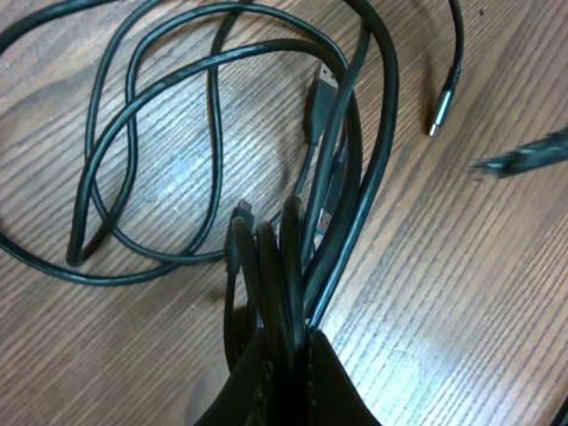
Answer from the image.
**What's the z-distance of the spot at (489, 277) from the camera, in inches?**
About 9.7 in.

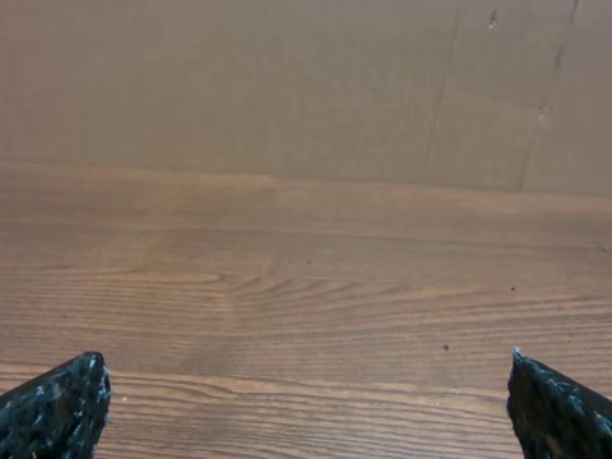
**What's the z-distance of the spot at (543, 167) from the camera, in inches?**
About 23.8 in.

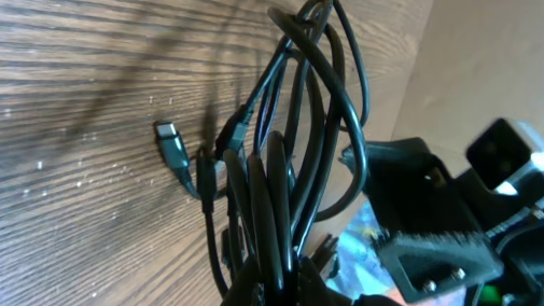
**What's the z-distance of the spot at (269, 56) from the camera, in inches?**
About 9.6 in.

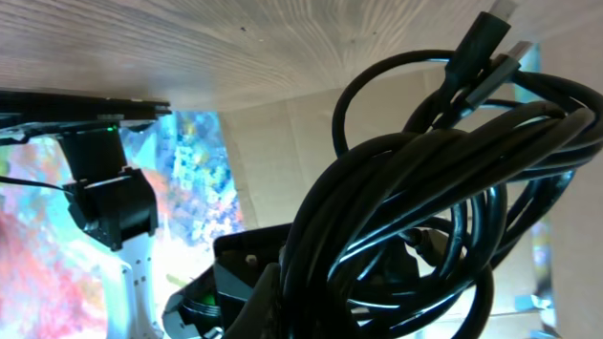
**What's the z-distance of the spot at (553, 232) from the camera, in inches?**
About 32.5 in.

